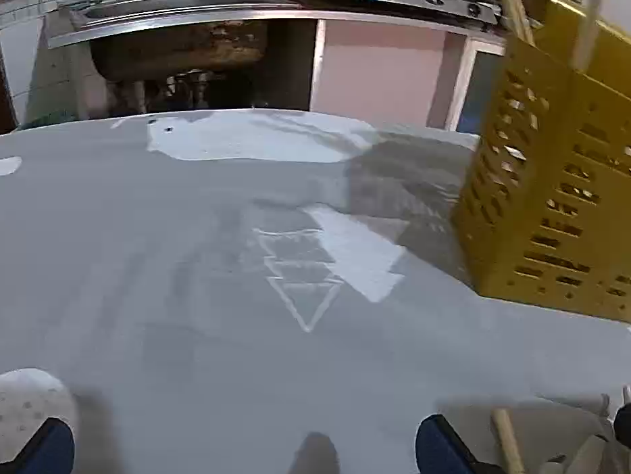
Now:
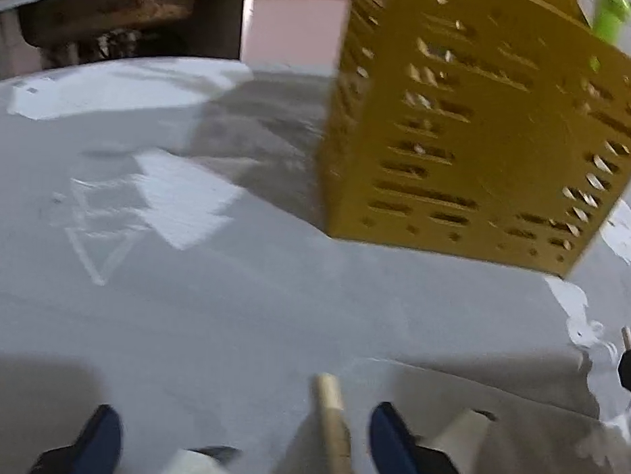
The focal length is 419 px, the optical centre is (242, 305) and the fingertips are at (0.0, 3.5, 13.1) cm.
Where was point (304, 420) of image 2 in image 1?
[489, 448]
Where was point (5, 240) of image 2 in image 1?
[196, 282]
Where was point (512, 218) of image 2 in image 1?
[612, 279]
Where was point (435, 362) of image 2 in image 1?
[568, 399]
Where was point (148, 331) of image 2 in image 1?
[362, 375]
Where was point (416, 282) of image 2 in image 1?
[545, 334]
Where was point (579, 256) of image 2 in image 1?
out of view
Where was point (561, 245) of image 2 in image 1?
out of view
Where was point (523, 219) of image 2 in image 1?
[620, 280]
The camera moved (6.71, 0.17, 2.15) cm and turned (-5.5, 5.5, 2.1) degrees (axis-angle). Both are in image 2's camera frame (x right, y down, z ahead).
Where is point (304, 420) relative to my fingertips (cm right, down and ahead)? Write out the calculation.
Match in image 1: (489, 448)
Lens distortion: too large to triangulate
Depth: about 13.5 cm
Right of the camera = (x - centre x) * depth / focal length = (304 - 242) * 13.5 / 419 = 2.0 cm
Down from the camera = (y - centre y) * depth / focal length = (420 - 305) * 13.5 / 419 = 3.7 cm
From the fingertips = (right, down, depth) - fingertips = (2.0, 3.7, 13.5) - (0.0, 3.5, 13.1) = (2.0, 0.2, 0.4) cm
Between the fingers? maybe
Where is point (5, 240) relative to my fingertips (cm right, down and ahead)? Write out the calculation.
Match in image 1: (196, 282)
Lens distortion: too large to triangulate
Depth: about 16.9 cm
Right of the camera: about -10.9 cm
Down from the camera: about -3.0 cm
From the fingertips = (right, down, depth) - fingertips = (-10.9, -3.0, 16.9) - (0.0, 3.5, 13.1) = (-10.9, -6.5, 3.8) cm
Between the fingers? no
